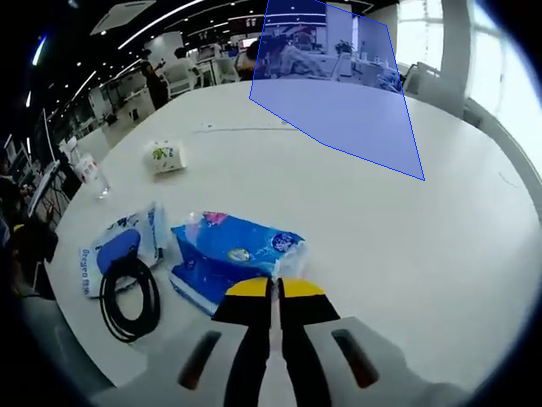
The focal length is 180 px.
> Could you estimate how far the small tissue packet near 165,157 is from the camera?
~277mm
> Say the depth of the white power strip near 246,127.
~402mm
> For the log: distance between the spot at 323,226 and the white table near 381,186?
~127mm
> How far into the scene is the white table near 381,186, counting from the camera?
~246mm
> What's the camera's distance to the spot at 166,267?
~185mm
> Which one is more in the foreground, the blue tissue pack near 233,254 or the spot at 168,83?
the blue tissue pack near 233,254
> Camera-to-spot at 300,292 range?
~89mm
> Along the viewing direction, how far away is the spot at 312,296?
~83mm
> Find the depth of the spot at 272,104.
~504mm
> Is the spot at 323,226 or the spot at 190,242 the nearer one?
the spot at 190,242
